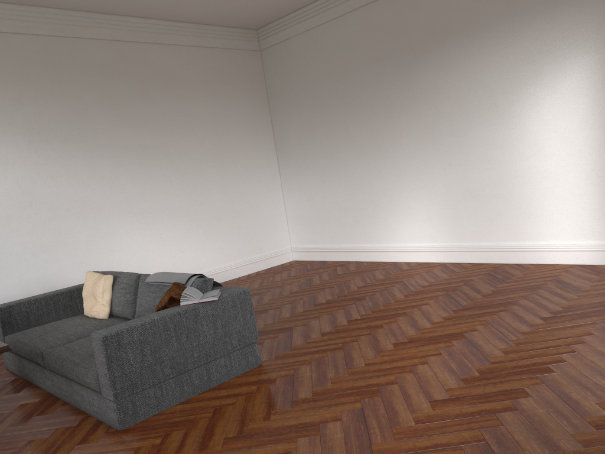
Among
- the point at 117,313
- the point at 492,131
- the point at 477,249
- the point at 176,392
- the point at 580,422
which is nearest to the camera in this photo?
the point at 580,422

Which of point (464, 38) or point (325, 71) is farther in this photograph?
point (325, 71)

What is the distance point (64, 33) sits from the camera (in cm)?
666

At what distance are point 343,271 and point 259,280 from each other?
4.22 ft

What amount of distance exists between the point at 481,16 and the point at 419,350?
14.0ft

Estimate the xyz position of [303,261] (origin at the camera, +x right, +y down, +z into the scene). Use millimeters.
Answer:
(25, 399, 9038)

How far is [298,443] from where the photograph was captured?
2919 millimetres

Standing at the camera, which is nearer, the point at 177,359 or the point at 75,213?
the point at 177,359

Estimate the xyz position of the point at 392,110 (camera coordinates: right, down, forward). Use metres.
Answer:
(1.26, -1.78, 7.30)

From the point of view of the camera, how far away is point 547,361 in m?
3.49

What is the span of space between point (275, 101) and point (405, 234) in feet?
10.7

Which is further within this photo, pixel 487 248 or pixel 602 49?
pixel 487 248

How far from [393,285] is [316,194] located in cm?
284

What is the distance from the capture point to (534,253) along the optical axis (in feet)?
20.5

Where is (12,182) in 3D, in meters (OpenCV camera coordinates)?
(-3.45, -0.66, 6.23)

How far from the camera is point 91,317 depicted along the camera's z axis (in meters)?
5.26

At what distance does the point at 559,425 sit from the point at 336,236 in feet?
19.5

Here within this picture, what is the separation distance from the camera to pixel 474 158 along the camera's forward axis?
6.59 meters

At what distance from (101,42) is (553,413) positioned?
6.83m

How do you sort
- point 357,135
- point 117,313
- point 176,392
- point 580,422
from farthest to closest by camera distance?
1. point 357,135
2. point 117,313
3. point 176,392
4. point 580,422

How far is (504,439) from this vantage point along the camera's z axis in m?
2.64

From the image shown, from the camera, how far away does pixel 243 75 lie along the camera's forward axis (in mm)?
8662

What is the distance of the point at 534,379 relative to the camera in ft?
10.7
